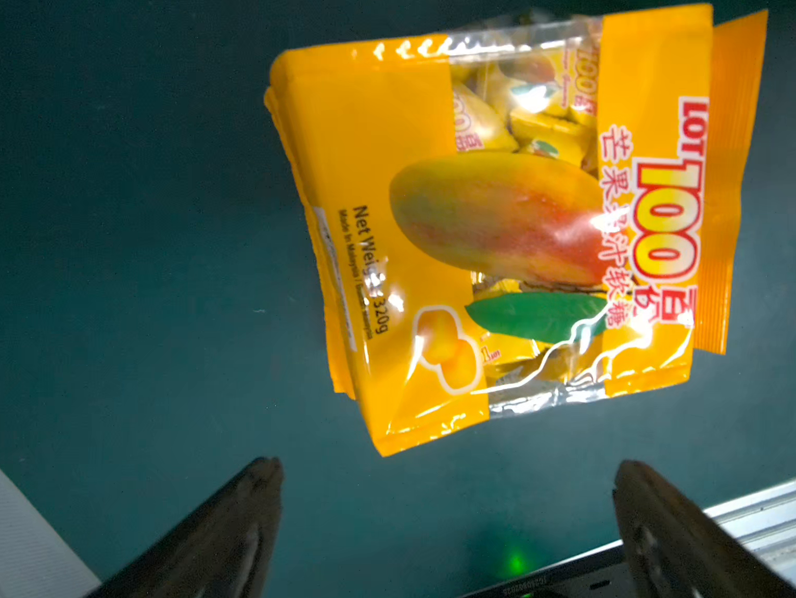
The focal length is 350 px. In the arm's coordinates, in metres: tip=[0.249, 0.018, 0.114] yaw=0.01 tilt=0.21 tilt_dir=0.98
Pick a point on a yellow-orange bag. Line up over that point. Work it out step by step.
Yellow-orange bag: at (504, 164)
Where the gripper would land: (436, 391)
Offset right in the image ≈ 0.024 m
Offset up in the image ≈ 0.078 m
Image right, in the arm's axes = (cos(yaw), sin(yaw)) = (cos(0.01), sin(0.01)) = (1.000, 0.010)
Image up, in the arm's axes = (-sin(yaw), cos(yaw)) = (-0.010, 1.000)
Move = offset right * image right + offset up * image up = 0.024 * (1.000, 0.010) + 0.078 * (-0.010, 1.000) = (0.023, 0.078) m
Goal = tip + move = (0.249, 0.018) + (0.023, 0.078) = (0.272, 0.096) m
Distance to move = sqrt(0.023^2 + 0.078^2) = 0.081 m
Lined up to begin with (within 0.02 m)? 0.081 >= 0.02, so no
